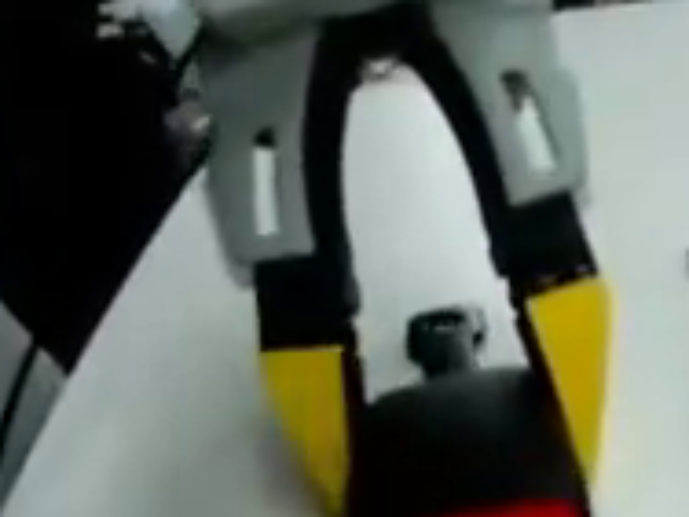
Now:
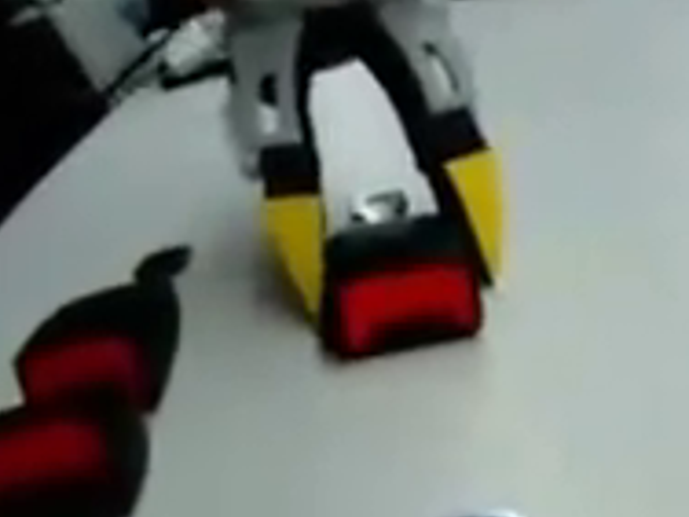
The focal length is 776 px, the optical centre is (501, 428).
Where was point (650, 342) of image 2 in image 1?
out of view
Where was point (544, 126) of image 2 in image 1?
out of view
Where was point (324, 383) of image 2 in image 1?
out of view
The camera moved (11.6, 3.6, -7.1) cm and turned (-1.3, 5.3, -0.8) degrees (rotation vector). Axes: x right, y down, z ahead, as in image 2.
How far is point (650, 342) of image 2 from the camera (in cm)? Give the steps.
Match in image 1: out of view, so can't triangulate
Depth by eye ≈ 24.4 cm
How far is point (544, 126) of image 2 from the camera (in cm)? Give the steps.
Match in image 1: out of view, so can't triangulate
Depth by eye ≈ 48.1 cm
